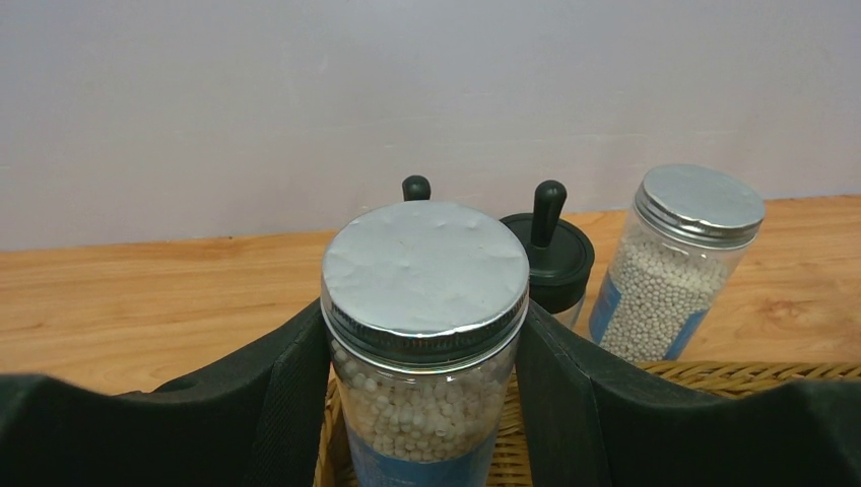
[INFO] the grey lid near (425, 264) grasp width: 5 cm
[INFO] depth of the grey lid near (425, 264): 12 cm
[INFO] farther of the grey-lidded jar near (425, 301) and the wicker basket near (725, 379): The wicker basket
[INFO] distance from the grey-lidded jar near (425, 301) to the wicker basket near (725, 379): 22 cm
